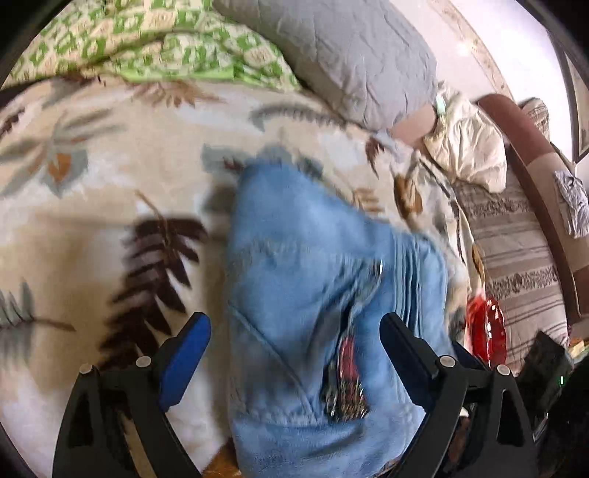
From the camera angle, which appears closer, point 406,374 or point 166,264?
point 406,374

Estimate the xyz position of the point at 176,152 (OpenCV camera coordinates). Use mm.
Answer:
(-114, -98, 183)

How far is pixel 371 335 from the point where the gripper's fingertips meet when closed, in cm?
5.7

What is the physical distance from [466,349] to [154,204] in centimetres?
51.3

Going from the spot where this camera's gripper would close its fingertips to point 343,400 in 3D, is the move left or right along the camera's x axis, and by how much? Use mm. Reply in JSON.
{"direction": "right", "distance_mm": 30}

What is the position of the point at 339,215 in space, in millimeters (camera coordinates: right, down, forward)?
(35, -28, 166)

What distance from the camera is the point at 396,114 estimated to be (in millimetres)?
367

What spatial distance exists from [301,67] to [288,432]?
0.493 meters

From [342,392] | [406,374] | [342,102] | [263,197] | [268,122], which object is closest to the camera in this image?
[406,374]

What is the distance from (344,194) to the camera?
287 mm

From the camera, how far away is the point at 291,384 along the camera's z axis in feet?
0.345

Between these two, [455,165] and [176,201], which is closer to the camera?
[176,201]

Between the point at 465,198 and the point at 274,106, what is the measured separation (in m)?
0.664

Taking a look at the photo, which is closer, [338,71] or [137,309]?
[137,309]

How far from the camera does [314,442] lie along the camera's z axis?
94mm

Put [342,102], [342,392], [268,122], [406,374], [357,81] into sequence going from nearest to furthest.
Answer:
[406,374] → [342,392] → [268,122] → [357,81] → [342,102]

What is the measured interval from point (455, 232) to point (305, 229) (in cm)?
51.1

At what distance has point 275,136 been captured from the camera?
266 mm

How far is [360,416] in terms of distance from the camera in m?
0.107

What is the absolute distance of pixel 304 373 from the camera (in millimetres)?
110

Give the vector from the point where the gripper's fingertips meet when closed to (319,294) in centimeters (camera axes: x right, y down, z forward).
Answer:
(1.5, -1.0, 0.1)

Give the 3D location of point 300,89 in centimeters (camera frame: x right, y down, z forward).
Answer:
(1.3, -32.1, 36.1)

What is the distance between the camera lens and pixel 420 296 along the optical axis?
0.555 feet

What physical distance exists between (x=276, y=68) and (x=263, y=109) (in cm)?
11.9

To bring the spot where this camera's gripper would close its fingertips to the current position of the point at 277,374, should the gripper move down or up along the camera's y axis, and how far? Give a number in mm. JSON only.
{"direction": "down", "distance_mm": 28}

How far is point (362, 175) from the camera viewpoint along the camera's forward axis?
33.5cm

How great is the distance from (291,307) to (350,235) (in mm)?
73
